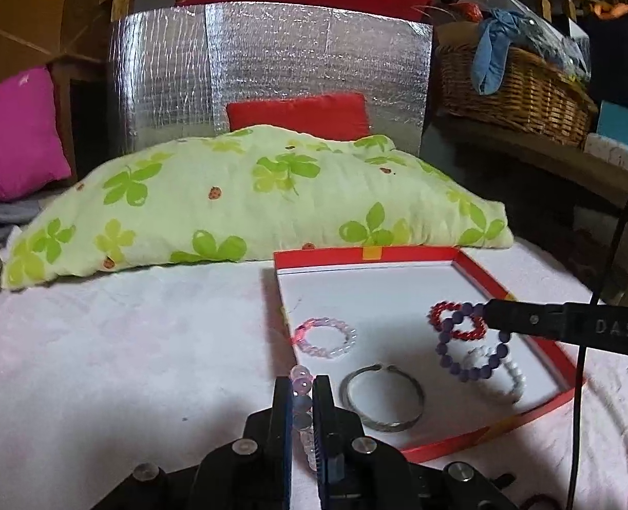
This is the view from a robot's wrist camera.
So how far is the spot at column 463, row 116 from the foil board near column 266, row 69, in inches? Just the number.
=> 22.7
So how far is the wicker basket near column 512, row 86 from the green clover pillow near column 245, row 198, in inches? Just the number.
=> 26.7
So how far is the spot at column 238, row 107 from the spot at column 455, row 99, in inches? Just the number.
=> 24.1
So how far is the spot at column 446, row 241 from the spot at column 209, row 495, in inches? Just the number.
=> 20.1
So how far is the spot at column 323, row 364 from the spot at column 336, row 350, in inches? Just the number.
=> 0.7
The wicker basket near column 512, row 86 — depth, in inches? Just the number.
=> 22.2
